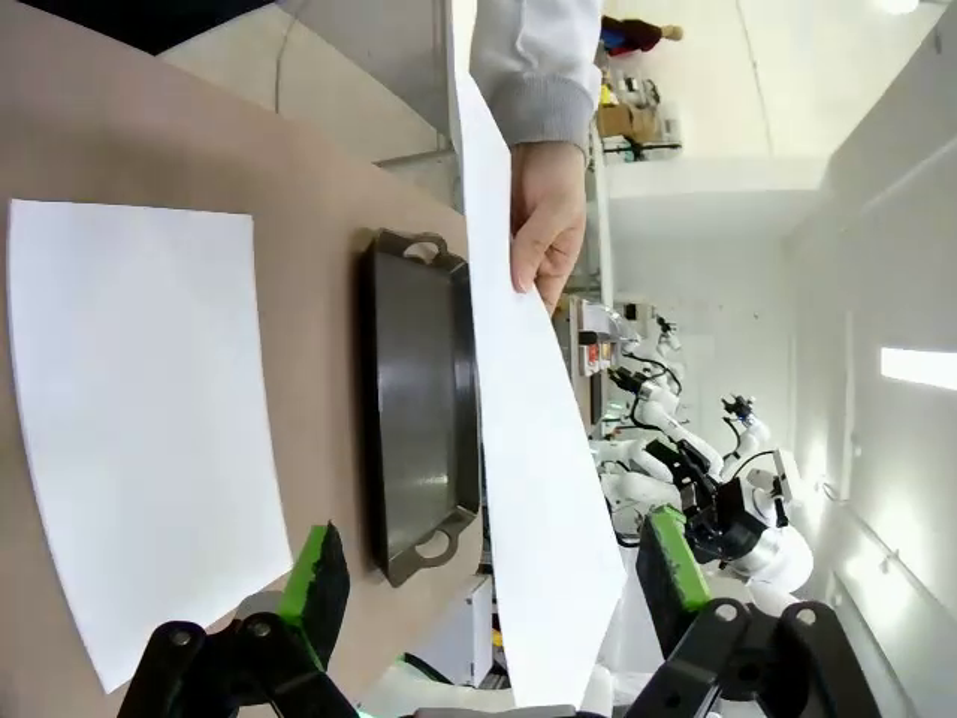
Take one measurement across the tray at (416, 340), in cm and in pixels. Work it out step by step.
Actual size ≈ 41.5 cm
Opposite edges: (412, 238), (428, 567)
Size in pixels = √((428 − 412)² + (567 − 238)²) = 329 px
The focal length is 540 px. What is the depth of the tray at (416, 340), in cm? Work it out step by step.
Depth = focal length × actual size / size in pixels = 540 × 41.5 / 329 = 68.1 cm
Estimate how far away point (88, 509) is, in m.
0.25
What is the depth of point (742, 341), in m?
5.07
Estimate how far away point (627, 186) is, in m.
4.61
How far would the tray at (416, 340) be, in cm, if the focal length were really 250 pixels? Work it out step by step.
Depth = focal length × actual size / size in pixels = 250 × 41.5 / 329 = 31.5 cm
